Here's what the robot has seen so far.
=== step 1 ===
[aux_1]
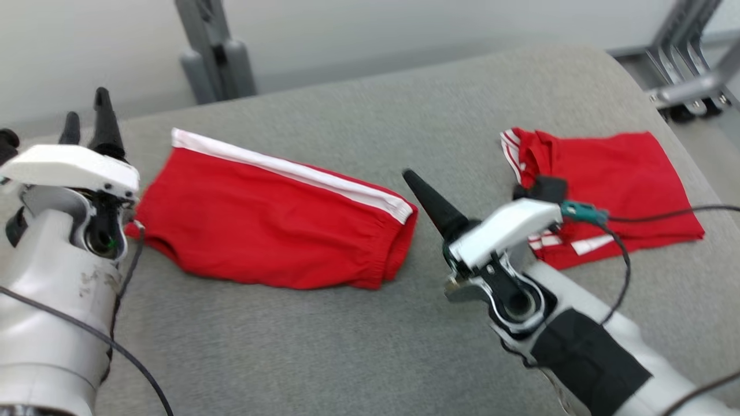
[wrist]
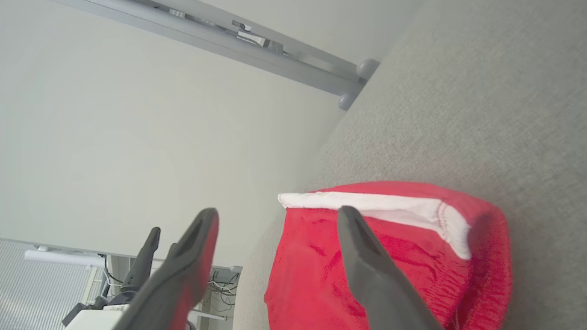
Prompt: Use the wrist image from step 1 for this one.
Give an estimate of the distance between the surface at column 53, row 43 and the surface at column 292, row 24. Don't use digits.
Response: Forty-four centimetres.

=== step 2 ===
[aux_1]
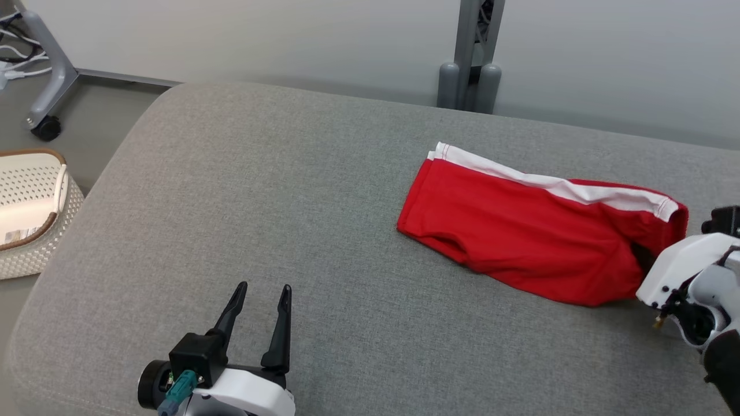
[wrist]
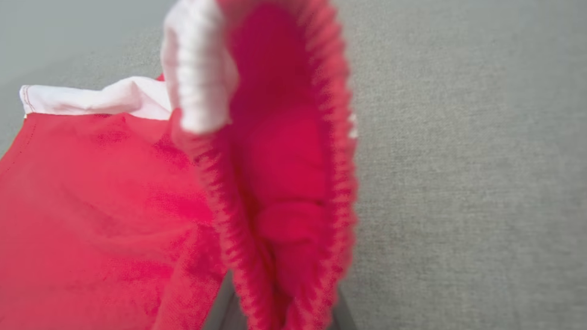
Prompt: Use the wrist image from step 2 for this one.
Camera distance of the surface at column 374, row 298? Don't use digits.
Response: Eleven centimetres.

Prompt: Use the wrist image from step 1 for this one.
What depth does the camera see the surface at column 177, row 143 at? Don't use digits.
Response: Sixty-nine centimetres.

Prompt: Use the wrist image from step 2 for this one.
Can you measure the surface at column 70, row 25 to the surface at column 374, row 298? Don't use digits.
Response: Seventy-three centimetres.

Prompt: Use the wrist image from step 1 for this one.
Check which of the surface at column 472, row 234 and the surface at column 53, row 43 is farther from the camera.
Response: The surface at column 53, row 43.

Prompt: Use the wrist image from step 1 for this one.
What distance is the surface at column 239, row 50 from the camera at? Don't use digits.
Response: Fifty-four centimetres.

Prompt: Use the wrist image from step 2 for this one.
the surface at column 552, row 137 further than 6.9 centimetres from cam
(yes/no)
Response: Yes.

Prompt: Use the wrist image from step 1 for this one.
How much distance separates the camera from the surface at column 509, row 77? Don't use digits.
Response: Twenty centimetres.

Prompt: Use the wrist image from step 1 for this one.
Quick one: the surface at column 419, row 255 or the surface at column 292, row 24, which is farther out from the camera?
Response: The surface at column 292, row 24.

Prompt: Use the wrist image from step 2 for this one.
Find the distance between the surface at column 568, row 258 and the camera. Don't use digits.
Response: Ten centimetres.

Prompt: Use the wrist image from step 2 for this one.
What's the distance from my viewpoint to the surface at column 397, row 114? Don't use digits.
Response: Fifteen centimetres.

